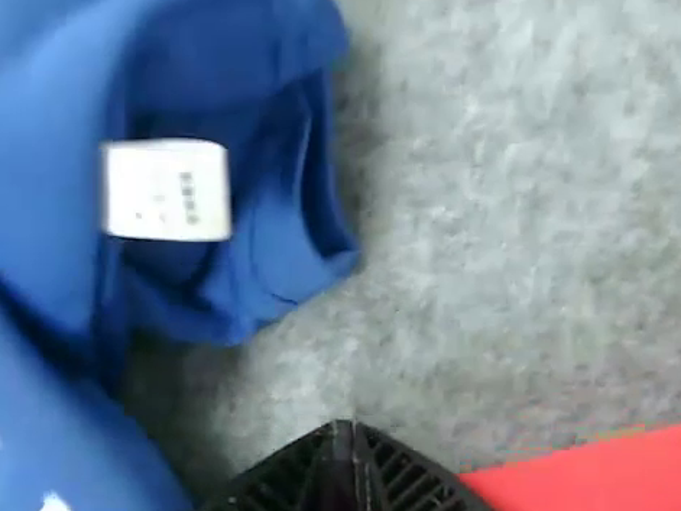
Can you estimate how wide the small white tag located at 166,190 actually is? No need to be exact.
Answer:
17 mm
